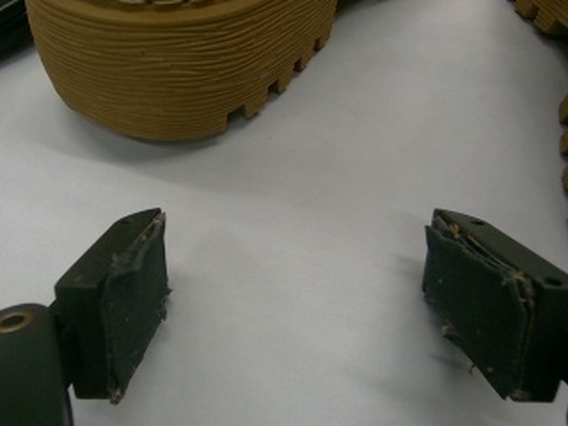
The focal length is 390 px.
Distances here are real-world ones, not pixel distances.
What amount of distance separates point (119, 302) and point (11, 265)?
2.52 inches

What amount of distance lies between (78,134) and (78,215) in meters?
0.04

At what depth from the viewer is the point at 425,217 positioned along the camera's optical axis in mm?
122

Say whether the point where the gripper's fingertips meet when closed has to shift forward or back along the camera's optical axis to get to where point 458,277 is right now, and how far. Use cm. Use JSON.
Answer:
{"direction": "back", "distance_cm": 3.4}

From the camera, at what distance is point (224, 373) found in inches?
3.66

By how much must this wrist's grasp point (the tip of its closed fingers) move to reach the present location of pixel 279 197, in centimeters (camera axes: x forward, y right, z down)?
(1.1, -0.4, -1.1)

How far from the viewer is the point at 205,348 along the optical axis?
96 mm

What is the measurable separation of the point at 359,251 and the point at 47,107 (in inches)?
5.02

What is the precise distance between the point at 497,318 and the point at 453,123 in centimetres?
9.7

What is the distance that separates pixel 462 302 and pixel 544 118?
0.11 meters

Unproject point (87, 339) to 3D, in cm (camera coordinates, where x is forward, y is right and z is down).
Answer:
(6.1, -3.2, 2.1)

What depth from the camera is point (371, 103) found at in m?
0.15

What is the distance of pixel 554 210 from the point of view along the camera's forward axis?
0.13 meters

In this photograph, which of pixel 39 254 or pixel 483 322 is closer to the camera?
pixel 483 322

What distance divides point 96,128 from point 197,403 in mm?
102

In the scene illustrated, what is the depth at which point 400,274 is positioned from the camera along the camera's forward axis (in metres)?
0.11

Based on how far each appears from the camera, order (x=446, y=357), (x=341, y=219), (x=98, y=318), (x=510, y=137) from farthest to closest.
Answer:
1. (x=510, y=137)
2. (x=341, y=219)
3. (x=446, y=357)
4. (x=98, y=318)

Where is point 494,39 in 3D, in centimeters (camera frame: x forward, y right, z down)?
(17.8, 9.5, -7.8)

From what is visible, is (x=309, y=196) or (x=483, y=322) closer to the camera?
(x=483, y=322)

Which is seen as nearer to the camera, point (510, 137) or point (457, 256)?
point (457, 256)

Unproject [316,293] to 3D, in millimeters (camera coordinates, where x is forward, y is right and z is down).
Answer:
(106, 9, 22)

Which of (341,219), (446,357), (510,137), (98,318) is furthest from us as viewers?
(510,137)

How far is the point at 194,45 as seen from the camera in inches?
4.09

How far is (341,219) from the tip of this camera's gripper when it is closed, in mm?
18

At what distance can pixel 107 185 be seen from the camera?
0.12 metres

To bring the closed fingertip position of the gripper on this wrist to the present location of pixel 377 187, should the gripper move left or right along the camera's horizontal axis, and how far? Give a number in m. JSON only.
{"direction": "right", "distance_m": 0.028}

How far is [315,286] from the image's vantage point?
107mm
